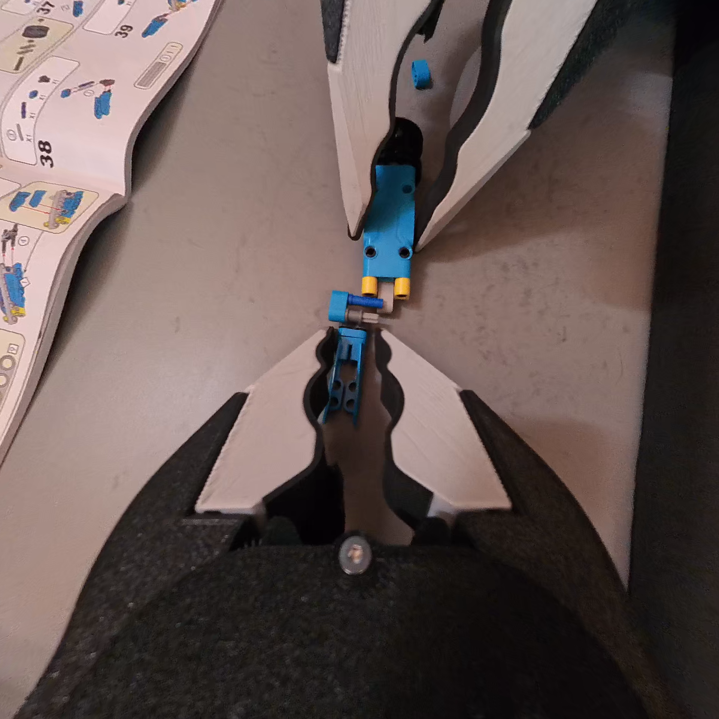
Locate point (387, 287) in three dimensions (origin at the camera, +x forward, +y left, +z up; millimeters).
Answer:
(151, -14, 36)

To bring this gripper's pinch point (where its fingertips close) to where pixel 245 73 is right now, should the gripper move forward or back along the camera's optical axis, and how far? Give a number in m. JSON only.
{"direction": "forward", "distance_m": 0.036}

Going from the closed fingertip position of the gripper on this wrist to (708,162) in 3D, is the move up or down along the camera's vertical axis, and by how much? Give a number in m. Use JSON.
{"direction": "up", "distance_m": 0.094}

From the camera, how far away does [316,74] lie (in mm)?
191

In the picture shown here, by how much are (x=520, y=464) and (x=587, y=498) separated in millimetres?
107

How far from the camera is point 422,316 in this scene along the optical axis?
0.160 meters

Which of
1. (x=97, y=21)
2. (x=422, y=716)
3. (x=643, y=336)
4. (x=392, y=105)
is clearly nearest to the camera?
(x=422, y=716)

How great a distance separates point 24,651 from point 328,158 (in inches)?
10.70

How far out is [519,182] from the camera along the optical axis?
17.8 cm

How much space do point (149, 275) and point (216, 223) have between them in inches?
1.76

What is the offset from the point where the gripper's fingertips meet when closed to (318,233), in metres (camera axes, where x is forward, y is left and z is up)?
(0.015, 0.023, 0.056)

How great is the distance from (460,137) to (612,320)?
0.126 m

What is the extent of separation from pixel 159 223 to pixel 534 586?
0.213 m

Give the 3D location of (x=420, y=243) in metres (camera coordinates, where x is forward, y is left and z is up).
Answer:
(0.149, -0.030, 0.057)

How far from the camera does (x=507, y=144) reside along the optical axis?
4.42 inches

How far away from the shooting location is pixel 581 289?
0.165m

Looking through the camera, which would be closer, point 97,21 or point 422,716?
point 422,716

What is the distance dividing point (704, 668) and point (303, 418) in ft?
0.585

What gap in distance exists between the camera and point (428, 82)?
18.8 centimetres

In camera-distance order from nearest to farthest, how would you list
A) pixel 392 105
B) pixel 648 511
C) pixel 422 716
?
pixel 422 716 → pixel 392 105 → pixel 648 511

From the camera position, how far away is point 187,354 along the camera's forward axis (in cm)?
15.2

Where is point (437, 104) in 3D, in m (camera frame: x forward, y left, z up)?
(0.189, -0.049, 0.159)

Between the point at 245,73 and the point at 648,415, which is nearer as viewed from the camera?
the point at 648,415

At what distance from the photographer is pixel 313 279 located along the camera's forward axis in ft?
0.532

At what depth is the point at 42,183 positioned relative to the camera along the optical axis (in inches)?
6.32

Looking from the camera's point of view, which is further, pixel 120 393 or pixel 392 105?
pixel 120 393

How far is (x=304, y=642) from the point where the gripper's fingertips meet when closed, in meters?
0.123
